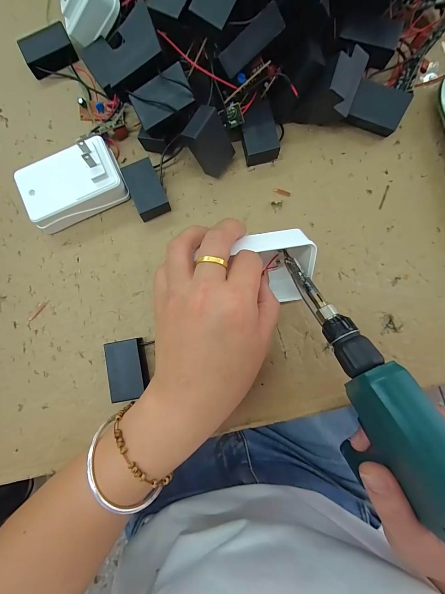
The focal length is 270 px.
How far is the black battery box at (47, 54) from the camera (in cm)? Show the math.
Edges: (25, 61), (69, 39)
Real size ≈ 4.9 cm
Size in the image = √((69 − 25)² + (61 − 39)²) = 49 px
Distance = focal length × real size / size in the image = 270 × 4.9 / 49 = 27.0 cm
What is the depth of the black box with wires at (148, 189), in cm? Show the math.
Edges: (133, 162), (158, 216)
Real size ≈ 5.4 cm
Size in the image = √((158 − 133)² + (216 − 162)²) = 60 px
Distance = focal length × real size / size in the image = 270 × 5.4 / 60 = 24.3 cm
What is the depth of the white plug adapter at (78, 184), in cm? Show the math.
Edges: (23, 205), (117, 163)
Real size ≈ 9.1 cm
Size in the image = √((117 − 23)² + (205 − 163)²) = 103 px
Distance = focal length × real size / size in the image = 270 × 9.1 / 103 = 23.9 cm
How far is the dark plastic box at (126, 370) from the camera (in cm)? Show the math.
Edges: (122, 340), (132, 400)
Real size ≈ 5.0 cm
Size in the image = √((132 − 122)² + (400 − 340)²) = 61 px
Distance = focal length × real size / size in the image = 270 × 5.0 / 61 = 22.1 cm
